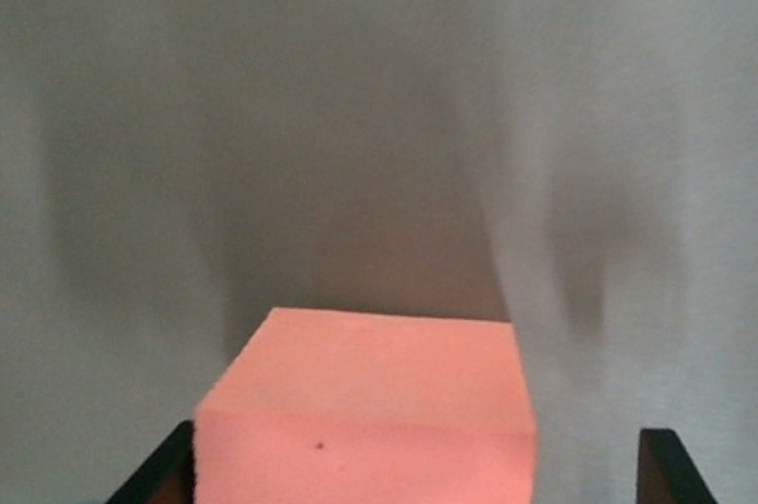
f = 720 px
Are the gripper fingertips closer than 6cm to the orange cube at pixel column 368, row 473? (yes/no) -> yes
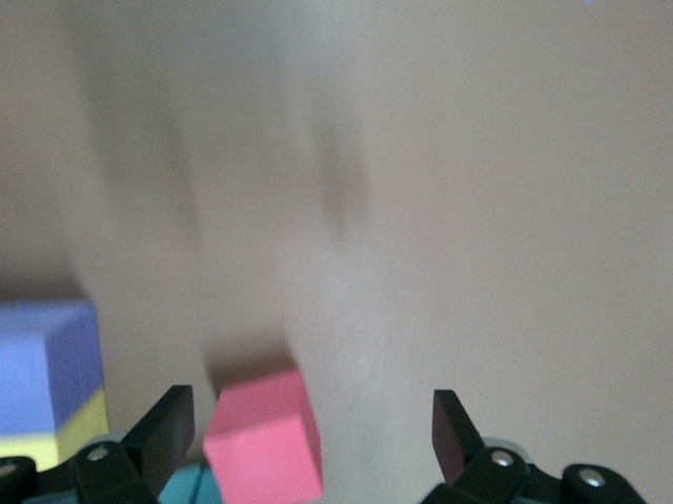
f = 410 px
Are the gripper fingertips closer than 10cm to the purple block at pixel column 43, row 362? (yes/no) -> no
